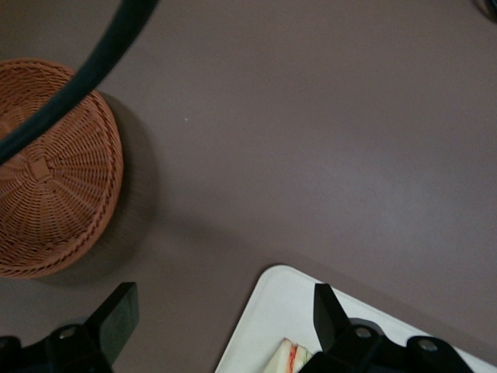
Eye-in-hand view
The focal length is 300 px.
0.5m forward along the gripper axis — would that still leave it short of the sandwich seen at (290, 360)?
no
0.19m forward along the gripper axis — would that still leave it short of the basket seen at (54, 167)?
yes
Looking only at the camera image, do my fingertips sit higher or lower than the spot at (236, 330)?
higher
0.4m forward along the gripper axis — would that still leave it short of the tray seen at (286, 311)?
no
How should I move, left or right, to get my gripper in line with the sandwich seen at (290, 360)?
right
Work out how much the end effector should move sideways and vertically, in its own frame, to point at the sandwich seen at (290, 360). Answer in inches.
right 2.6 and down 8.3
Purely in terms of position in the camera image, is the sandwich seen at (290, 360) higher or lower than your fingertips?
lower
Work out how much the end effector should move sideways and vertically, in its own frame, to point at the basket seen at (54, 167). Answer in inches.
left 10.6 and up 1.6
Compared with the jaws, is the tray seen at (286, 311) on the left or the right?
right
